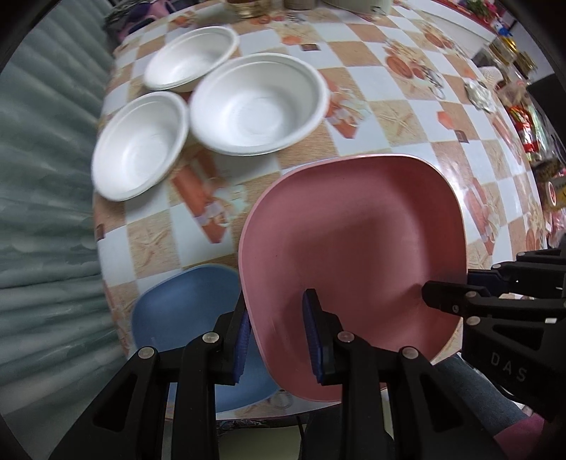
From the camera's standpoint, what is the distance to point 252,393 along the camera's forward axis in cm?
19.3

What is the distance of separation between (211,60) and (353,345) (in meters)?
0.367

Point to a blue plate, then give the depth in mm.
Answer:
[184,318], 212 mm

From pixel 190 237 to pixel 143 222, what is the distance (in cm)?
7.1

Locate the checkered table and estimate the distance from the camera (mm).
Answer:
(371, 106), 218 mm

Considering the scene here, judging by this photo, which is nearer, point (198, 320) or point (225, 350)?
point (225, 350)

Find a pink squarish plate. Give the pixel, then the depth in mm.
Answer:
(353, 254), 138 mm

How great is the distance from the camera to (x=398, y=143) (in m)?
0.214

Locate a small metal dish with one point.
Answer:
(481, 95)

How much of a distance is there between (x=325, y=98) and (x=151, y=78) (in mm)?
235

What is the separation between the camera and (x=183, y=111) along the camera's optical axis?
19.2 cm

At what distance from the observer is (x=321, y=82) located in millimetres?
182

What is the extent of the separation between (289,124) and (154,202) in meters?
0.182

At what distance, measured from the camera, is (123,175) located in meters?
0.214

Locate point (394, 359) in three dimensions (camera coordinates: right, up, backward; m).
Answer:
(0.042, -0.043, -0.062)

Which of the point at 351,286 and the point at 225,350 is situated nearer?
the point at 225,350

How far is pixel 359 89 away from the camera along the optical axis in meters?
0.220

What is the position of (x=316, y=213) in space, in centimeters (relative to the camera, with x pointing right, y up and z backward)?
(2.4, 1.7, -13.3)

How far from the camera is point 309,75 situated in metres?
0.187

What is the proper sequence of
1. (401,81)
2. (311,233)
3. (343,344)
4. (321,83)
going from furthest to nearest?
(401,81)
(321,83)
(311,233)
(343,344)

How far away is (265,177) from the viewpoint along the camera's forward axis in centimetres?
22.0
